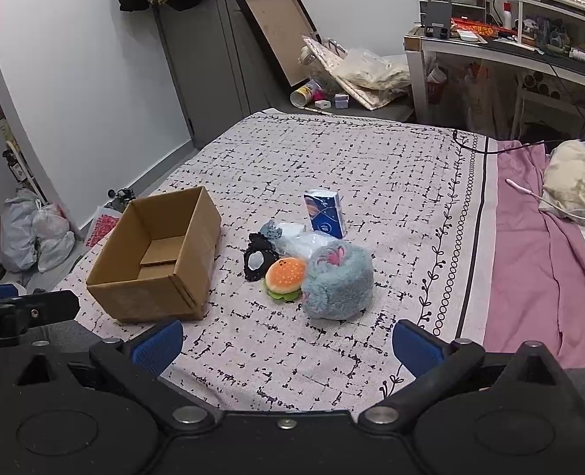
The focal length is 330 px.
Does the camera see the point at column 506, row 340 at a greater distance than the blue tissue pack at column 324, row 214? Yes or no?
No
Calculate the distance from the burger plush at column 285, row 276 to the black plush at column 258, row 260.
roughly 2.4 in
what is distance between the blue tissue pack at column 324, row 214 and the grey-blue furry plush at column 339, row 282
It's about 5.7 in.
